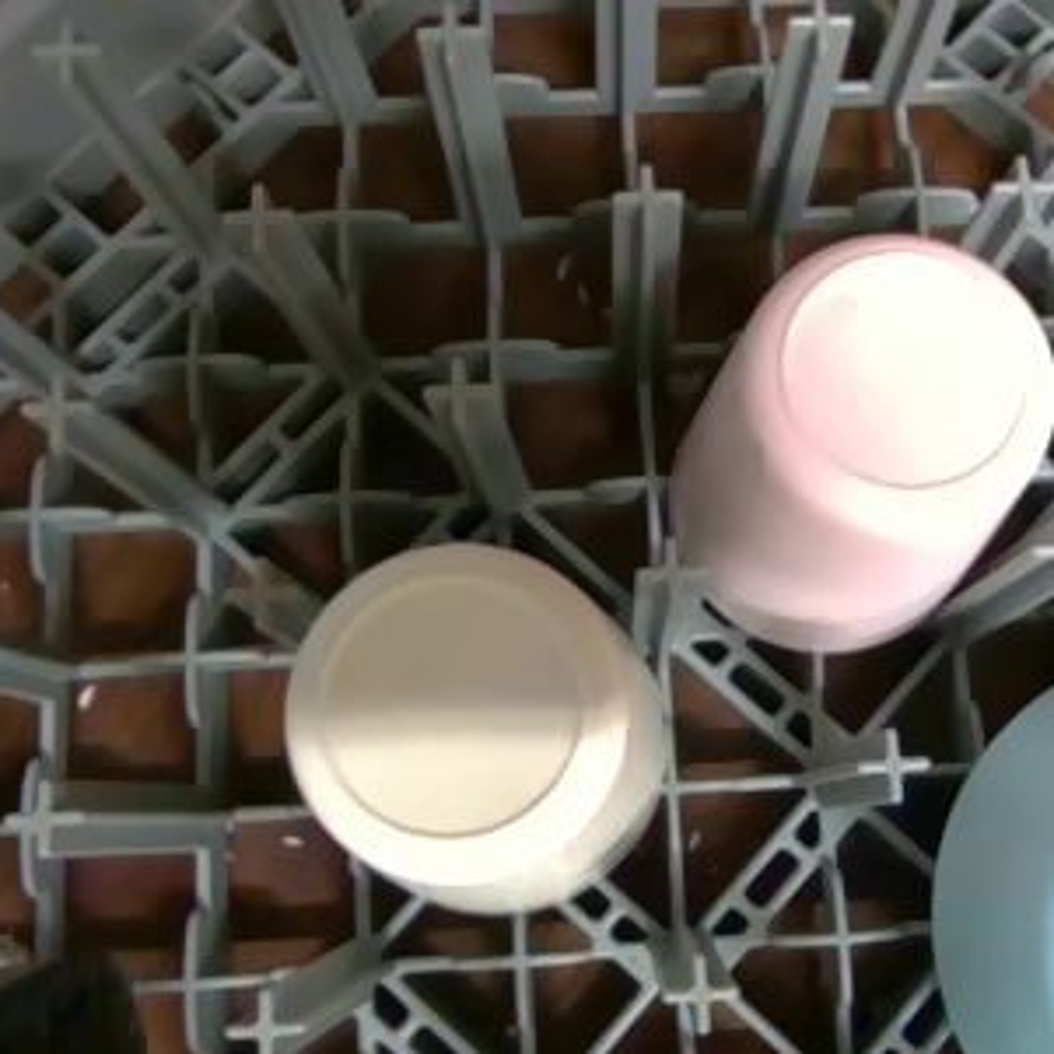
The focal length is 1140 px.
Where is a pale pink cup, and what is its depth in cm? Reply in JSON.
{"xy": [873, 432], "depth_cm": 20.1}
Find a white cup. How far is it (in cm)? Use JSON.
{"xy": [474, 723], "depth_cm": 18.8}
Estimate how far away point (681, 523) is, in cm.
27.1
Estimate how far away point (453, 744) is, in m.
0.187
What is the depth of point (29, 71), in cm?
27.6
